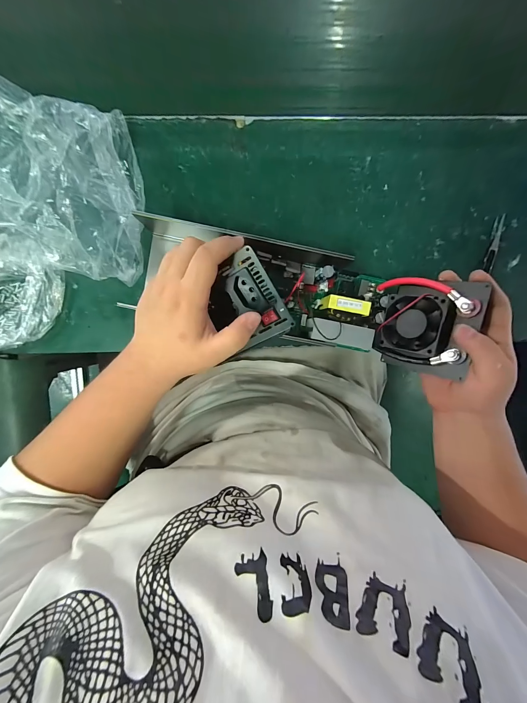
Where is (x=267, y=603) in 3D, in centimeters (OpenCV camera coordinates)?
(0.2, 15.3, 16.3)

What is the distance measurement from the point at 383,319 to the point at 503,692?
0.28 meters

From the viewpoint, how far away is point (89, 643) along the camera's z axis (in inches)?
5.61

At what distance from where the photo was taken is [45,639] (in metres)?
0.14

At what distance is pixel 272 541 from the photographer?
19.5 centimetres

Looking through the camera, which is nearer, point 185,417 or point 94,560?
point 94,560

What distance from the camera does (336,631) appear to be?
156mm

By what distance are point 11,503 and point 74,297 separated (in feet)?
0.76

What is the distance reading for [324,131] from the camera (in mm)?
336

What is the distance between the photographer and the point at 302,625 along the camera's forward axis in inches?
6.07

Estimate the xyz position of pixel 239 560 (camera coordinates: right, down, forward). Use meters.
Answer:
(-0.016, 0.140, 0.180)

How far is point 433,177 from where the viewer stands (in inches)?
13.76

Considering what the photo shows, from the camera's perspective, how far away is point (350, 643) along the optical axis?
0.15 metres

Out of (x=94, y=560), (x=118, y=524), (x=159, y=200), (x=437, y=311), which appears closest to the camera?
(x=94, y=560)

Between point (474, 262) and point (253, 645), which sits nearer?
point (253, 645)

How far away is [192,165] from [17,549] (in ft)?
1.38

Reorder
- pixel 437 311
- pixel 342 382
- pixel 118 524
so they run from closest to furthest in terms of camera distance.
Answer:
pixel 118 524 → pixel 437 311 → pixel 342 382

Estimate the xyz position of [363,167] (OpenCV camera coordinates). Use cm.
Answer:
(12.8, -23.5, 34.4)

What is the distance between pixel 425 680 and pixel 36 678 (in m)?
0.20

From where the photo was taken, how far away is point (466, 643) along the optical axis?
0.525 ft

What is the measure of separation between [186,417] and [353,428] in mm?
257

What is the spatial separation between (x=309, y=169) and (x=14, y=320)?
41.5cm

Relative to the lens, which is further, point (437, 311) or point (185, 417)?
point (185, 417)
